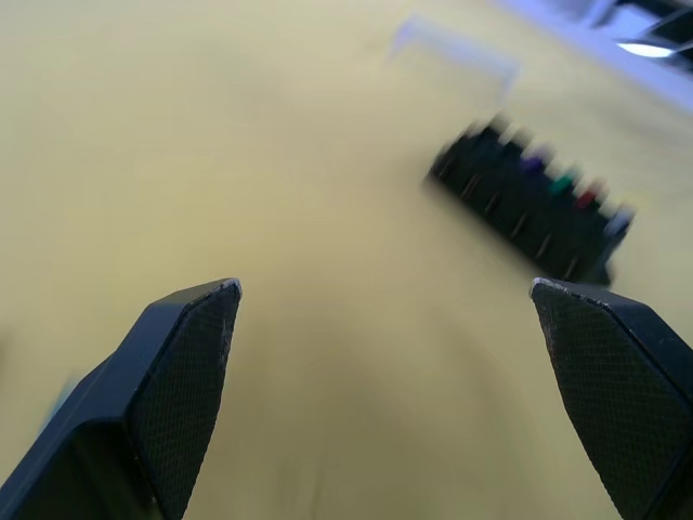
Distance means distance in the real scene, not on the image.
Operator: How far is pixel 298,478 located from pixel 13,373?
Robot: 85 mm
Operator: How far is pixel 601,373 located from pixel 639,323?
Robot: 11 mm
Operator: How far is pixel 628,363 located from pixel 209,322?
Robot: 74 mm
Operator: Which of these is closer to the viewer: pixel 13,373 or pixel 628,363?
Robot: pixel 628,363
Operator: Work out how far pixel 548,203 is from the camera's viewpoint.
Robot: 200 mm
